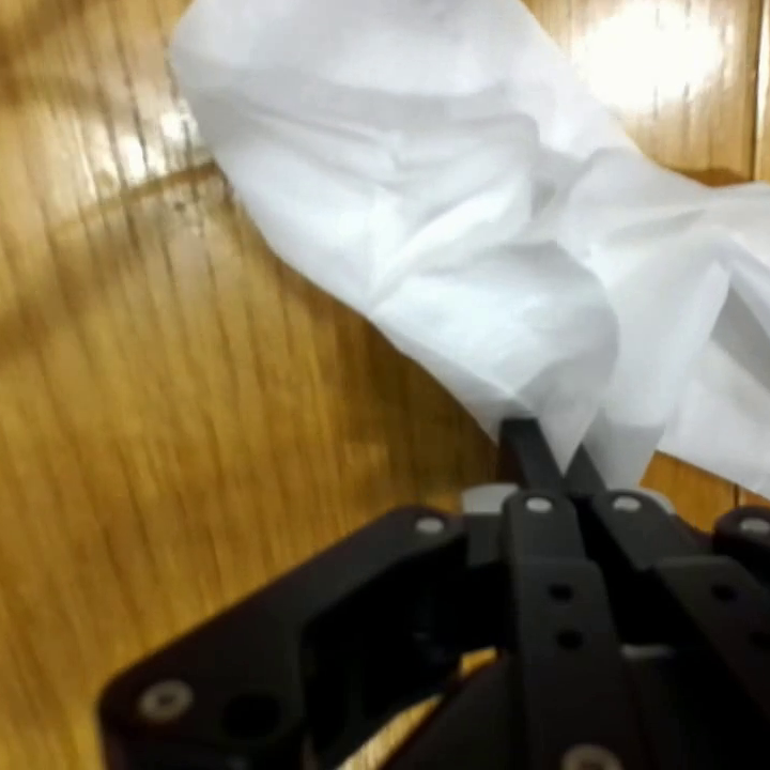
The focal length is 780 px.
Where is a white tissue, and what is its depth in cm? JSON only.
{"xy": [473, 214], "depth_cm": 15.5}
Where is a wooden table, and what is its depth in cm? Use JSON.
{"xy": [22, 535], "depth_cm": 19.2}
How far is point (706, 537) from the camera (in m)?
0.13
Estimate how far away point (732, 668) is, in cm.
8.5
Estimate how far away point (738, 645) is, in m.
0.09
